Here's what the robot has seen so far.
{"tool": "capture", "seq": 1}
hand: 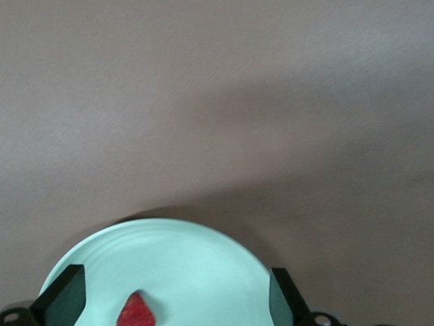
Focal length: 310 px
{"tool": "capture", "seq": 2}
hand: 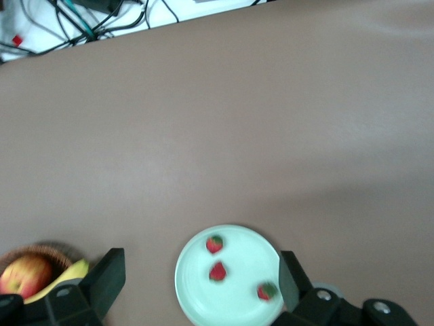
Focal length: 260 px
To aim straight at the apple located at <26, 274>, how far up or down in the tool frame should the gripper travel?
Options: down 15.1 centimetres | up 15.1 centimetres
down 15.1 centimetres
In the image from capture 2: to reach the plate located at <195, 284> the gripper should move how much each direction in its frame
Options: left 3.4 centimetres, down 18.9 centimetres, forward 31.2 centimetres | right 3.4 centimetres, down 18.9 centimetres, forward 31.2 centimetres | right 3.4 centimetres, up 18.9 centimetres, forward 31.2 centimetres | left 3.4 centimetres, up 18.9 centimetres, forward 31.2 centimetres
left 3.4 centimetres, down 18.9 centimetres, forward 31.2 centimetres
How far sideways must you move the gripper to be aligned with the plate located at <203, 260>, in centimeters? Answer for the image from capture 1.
Right 1.5 centimetres.
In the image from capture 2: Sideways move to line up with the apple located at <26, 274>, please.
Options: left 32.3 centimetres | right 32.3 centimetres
left 32.3 centimetres
